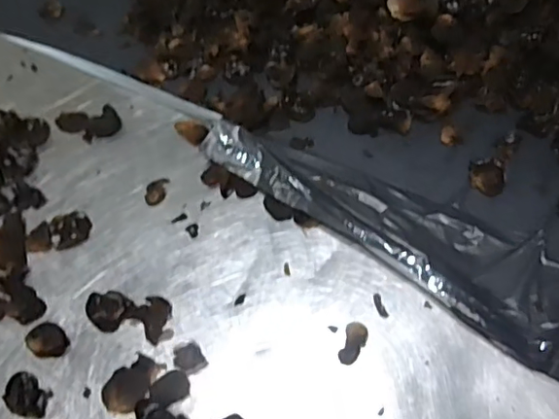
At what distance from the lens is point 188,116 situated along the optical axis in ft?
2.294

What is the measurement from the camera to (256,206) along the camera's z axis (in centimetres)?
64.5

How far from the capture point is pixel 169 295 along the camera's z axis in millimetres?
613

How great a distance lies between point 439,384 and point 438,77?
1.176 ft

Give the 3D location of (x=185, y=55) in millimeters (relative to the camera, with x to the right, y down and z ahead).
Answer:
(-112, -191, 734)

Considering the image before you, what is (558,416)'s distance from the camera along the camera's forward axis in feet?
1.632

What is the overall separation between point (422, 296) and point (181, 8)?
0.487 m

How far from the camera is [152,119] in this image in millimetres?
710

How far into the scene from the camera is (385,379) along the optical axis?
538 millimetres

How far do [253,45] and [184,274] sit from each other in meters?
0.306

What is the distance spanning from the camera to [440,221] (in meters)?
0.595

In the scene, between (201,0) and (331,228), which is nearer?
(331,228)

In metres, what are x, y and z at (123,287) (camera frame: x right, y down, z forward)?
(-0.156, 0.081, 0.621)

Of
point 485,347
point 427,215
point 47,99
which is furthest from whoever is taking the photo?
point 47,99

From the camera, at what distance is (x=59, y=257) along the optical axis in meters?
0.645

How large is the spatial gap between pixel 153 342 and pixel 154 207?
15.6 cm

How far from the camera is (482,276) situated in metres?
0.567

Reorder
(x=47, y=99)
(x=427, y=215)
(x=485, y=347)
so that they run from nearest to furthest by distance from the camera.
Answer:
1. (x=485, y=347)
2. (x=427, y=215)
3. (x=47, y=99)

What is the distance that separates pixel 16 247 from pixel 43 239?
2.8cm

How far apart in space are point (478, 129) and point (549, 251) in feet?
0.559

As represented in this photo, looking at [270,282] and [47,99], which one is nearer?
[270,282]

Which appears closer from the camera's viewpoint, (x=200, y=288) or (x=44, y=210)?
(x=200, y=288)

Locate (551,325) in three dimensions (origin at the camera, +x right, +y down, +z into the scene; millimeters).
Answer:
(276, 118, 529)
